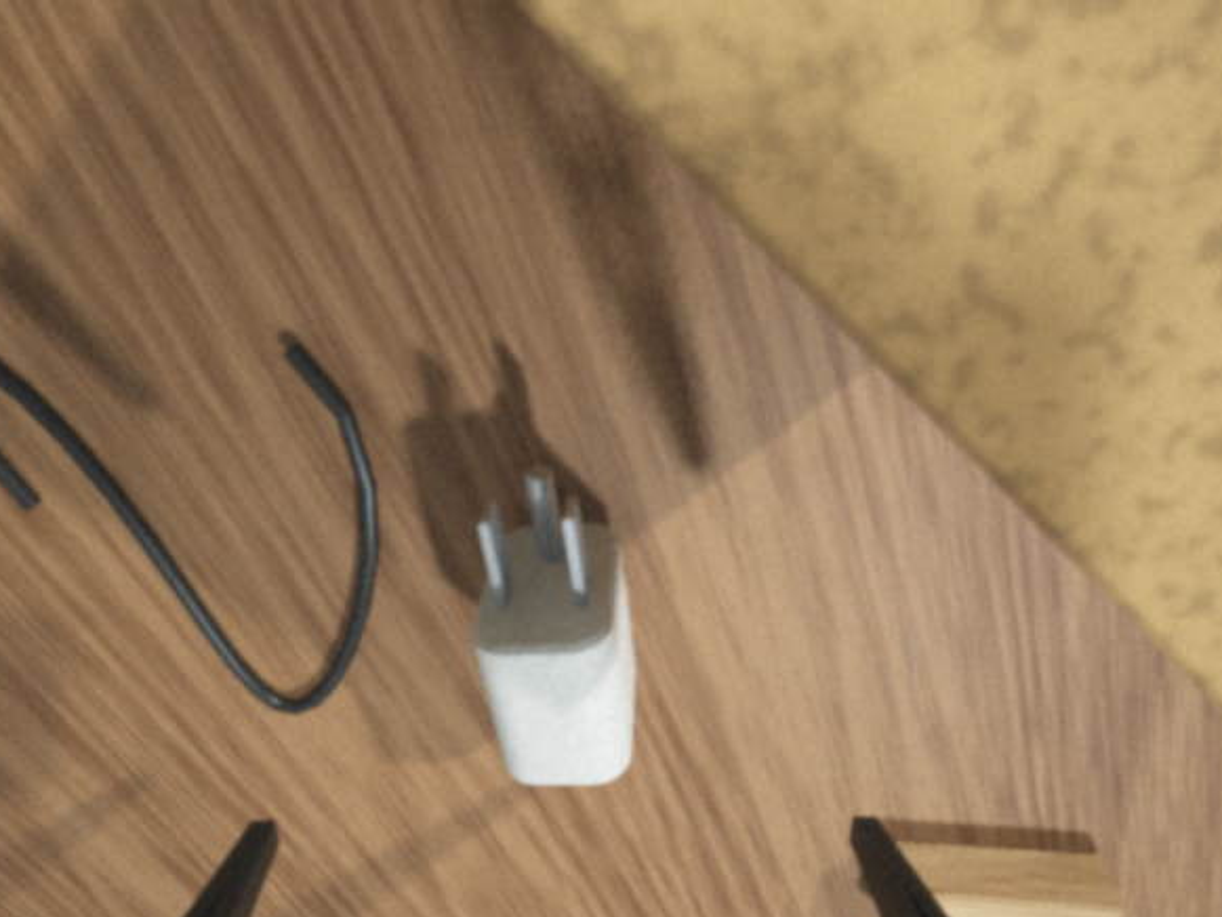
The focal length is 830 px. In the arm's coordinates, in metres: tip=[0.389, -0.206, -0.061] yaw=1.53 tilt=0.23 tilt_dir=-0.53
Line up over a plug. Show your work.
Plug: pixel (556, 642)
Going straight down, the gripper lands at: (576, 729)
Offset right in the picture ≈ -0.004 m
Offset up in the picture ≈ 0.018 m
Picture right, in the arm's axes = (cos(yaw), sin(yaw)) = (cos(1.53), sin(1.53)) = (0.041, 0.999)
Picture up, in the arm's axes = (-sin(yaw), cos(yaw)) = (-0.999, 0.041)
Move = offset right * picture right + offset up * picture up = -0.004 * (0.041, 0.999) + 0.018 * (-0.999, 0.041) = (-0.018, -0.003) m
Target = tip + move = (0.389, -0.206) + (-0.018, -0.003) = (0.371, -0.209) m
Length of the move = sqrt((-0.018)^2 + (-0.003)^2) = 0.018 m
Lined up before the move (within 0.02 m)? 0.018 < 0.02, so yes
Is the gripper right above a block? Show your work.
Block: pixel (1021, 903)
Going straight down, the gripper lands at: (576, 729)
Offset right in the picture ≈ 0.094 m
Offset up in the picture ≈ -0.066 m
Picture right, in the arm's axes = (cos(yaw), sin(yaw)) = (cos(1.53), sin(1.53)) = (0.041, 0.999)
Picture up, in the arm's axes = (-sin(yaw), cos(yaw)) = (-0.999, 0.041)
Move = offset right * picture right + offset up * picture up = 0.094 * (0.041, 0.999) + (-0.066) * (-0.999, 0.041) = (0.070, 0.091) m
Target = tip + move = (0.389, -0.206) + (0.070, 0.091) = (0.459, -0.115) m
Length of the move = sqrt(0.070^2 + 0.091^2) = 0.115 m
Lined up (within 0.02 m)? 0.115 >= 0.02, so no
